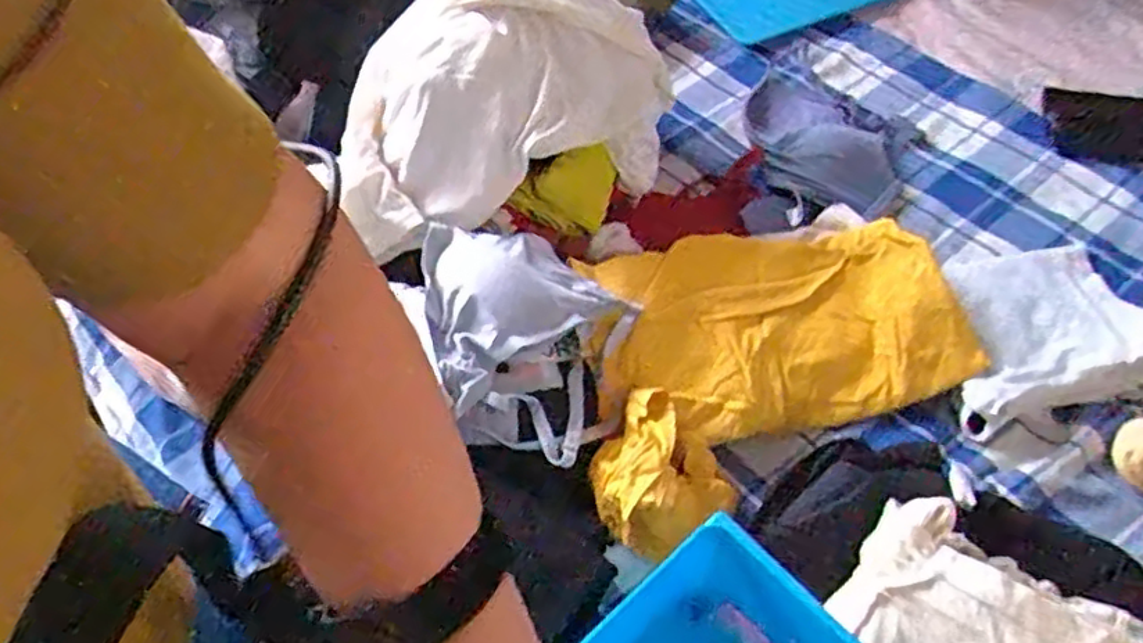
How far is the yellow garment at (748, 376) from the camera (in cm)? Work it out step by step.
Edge pixels: (593, 498), (952, 288)
Physical size ≈ 36.0 cm
Size in the image = √((952 - 593)² + (498 - 288)²) = 416 px
Focal length ≈ 810 px
Depth = focal length · physical size / size in the image = 810 · 36.0 / 416 = 70.1 cm
